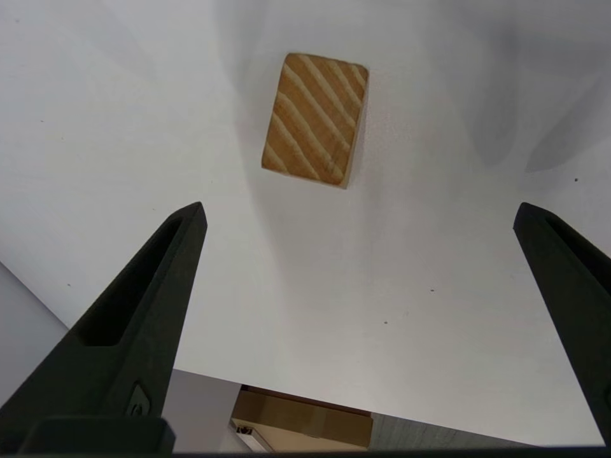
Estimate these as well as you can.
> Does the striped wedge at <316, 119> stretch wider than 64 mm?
no
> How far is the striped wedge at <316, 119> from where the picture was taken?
Roughly 4.7 in from the viewpoint.
